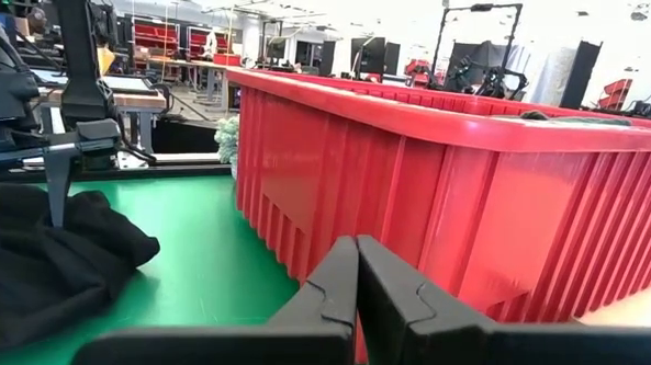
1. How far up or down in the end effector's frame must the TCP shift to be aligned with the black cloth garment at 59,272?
Shift 11.5 centimeters down.
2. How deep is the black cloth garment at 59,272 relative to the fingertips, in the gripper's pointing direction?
17.0 centimeters more.
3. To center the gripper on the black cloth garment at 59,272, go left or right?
Left, I think.
